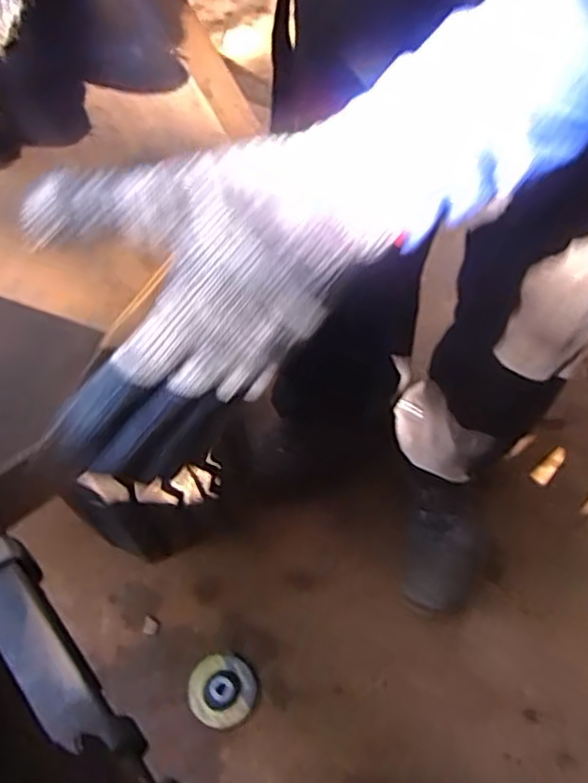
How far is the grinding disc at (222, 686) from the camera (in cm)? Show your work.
Edge pixels: (222, 653), (222, 731)
Actual size ≈ 10.2 cm
Size in pixels = 731 − 653 = 78 px
Focal length ≈ 670 px
Distance from the camera = focal length × actual size ÷ size in pixels = 670 × 10.2 ÷ 78 = 87.6 cm
